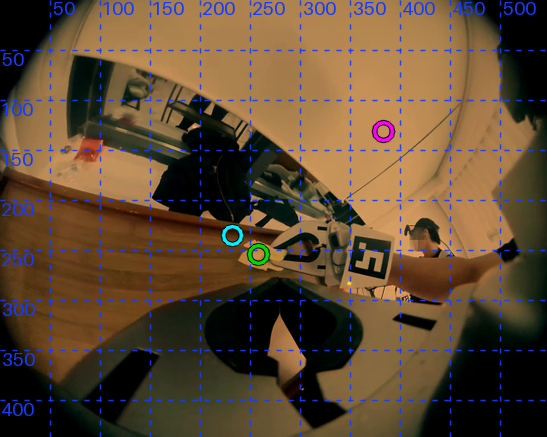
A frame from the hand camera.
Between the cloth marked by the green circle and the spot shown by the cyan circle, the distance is 5.6 centimeters.
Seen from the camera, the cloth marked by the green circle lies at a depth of 19.9 centimeters.
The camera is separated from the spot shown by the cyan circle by 20.9 centimeters.
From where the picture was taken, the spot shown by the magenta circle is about 53.7 centimeters away.
